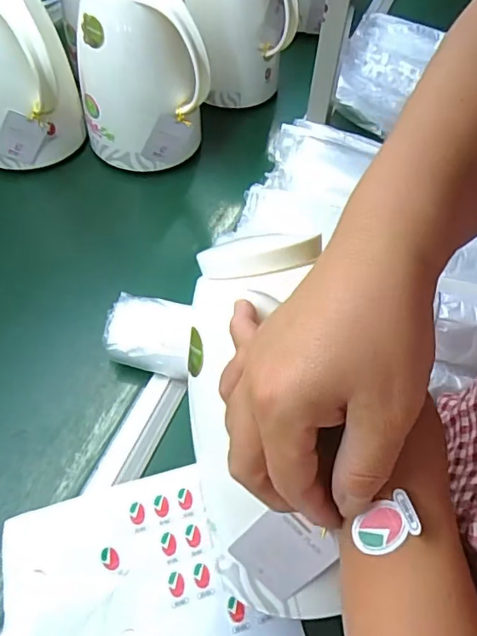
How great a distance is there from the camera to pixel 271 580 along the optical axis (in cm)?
34.7

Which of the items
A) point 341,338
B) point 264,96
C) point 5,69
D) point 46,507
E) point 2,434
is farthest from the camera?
point 264,96

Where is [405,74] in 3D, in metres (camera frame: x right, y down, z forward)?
(0.306, -0.445, 0.886)

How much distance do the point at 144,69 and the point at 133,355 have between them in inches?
13.85

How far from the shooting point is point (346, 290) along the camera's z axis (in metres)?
0.196

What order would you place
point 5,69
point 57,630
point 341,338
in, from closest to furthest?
point 341,338 → point 57,630 → point 5,69

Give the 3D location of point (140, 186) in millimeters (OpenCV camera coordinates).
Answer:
(-141, -193, 740)

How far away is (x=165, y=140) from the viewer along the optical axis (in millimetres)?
691

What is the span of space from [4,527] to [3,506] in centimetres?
2.4

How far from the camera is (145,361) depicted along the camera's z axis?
1.807 feet

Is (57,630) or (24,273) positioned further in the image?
(24,273)

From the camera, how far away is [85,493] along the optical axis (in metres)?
0.499

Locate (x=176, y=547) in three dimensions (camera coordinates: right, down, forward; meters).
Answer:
(-0.054, 0.205, 0.480)

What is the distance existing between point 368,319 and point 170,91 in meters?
0.555

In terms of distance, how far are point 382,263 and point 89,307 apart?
503 mm

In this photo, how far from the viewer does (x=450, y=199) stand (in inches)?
7.83

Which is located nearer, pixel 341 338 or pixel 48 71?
pixel 341 338

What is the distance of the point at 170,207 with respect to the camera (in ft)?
2.387

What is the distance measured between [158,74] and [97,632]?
58.5 cm

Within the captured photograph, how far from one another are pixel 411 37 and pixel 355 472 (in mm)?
1050

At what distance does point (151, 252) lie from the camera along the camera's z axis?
0.688m

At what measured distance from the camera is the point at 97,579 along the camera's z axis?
462 mm

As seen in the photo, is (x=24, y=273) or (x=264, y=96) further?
(x=264, y=96)
